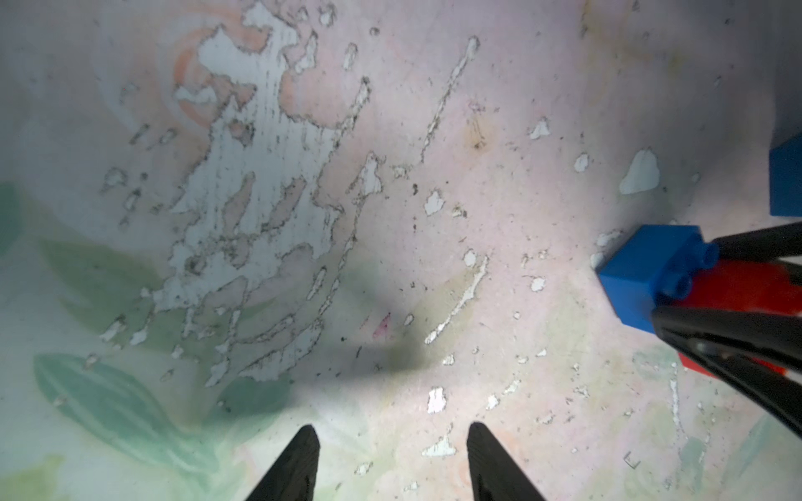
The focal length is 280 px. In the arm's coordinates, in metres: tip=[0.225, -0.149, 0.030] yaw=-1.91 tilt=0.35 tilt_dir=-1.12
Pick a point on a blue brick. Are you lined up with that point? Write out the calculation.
Blue brick: at (642, 274)
Going straight down, the gripper lands at: (381, 391)
Error right in the picture ≈ 0.099 m
Error up in the picture ≈ 0.043 m
Picture right, in the arm's axes = (cos(yaw), sin(yaw)) = (cos(-1.91), sin(-1.91)) = (-0.333, -0.943)
Picture up, in the arm's axes = (-sin(yaw), cos(yaw)) = (0.943, -0.333)
Move = error right × picture right + error up × picture up = 0.099 × (-0.333, -0.943) + 0.043 × (0.943, -0.333) = (0.008, -0.108) m
Goal = tip + move = (0.225, -0.149) + (0.008, -0.108) = (0.233, -0.257) m
Length of the move = √(0.008² + (-0.108)²) = 0.108 m
Lined up (within 0.02 m)? 0.108 ≥ 0.02, so no
